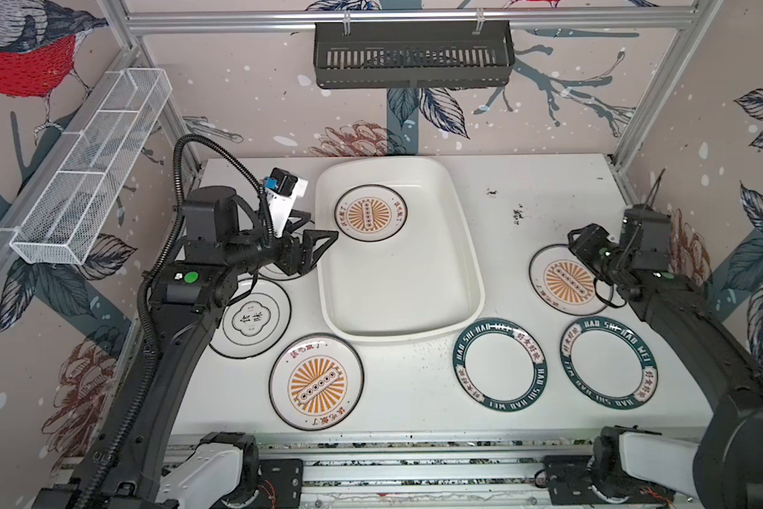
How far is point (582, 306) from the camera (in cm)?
94.7
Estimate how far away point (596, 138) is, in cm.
122.5
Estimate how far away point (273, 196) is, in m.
0.624
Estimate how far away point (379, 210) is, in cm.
111.5
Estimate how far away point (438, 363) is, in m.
0.884
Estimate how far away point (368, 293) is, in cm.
96.5
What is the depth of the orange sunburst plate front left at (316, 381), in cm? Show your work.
Edge pixels: (269, 381), (363, 381)
Real size ≈ 18.2 cm
Size in pixels = 363 - 269 = 94 px
Focal length ≈ 450 px
Depth = focal length × real size / size in pixels = 450 × 18.2 / 94 = 87.1 cm
